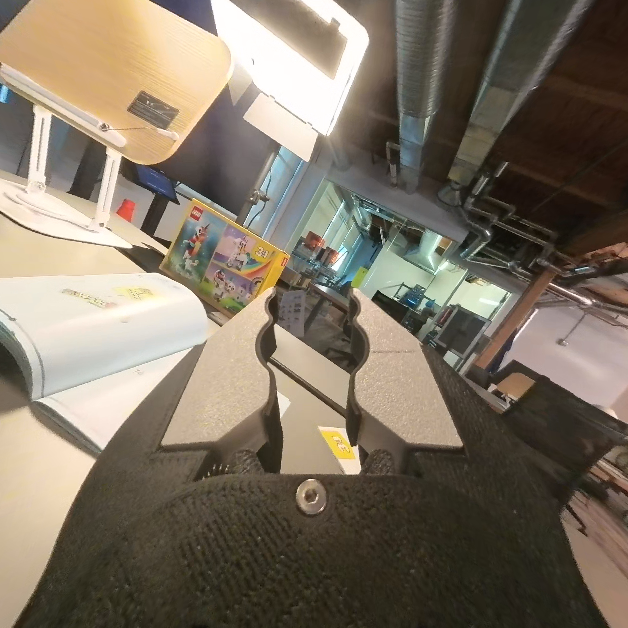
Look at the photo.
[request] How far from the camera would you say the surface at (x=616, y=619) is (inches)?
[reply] Around 10.5 inches.
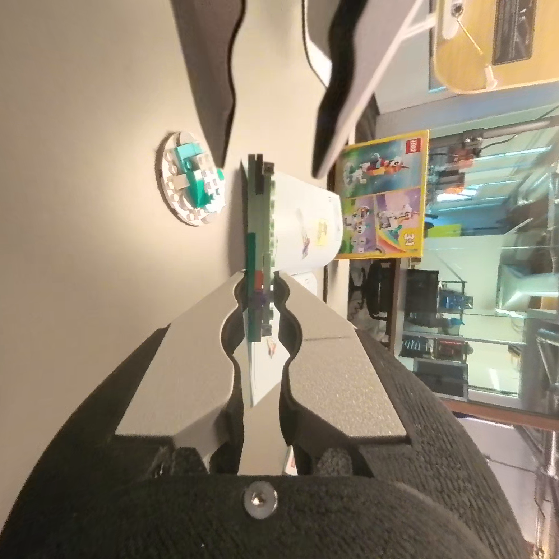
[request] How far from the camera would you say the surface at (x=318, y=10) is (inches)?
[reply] Around 5.4 inches.
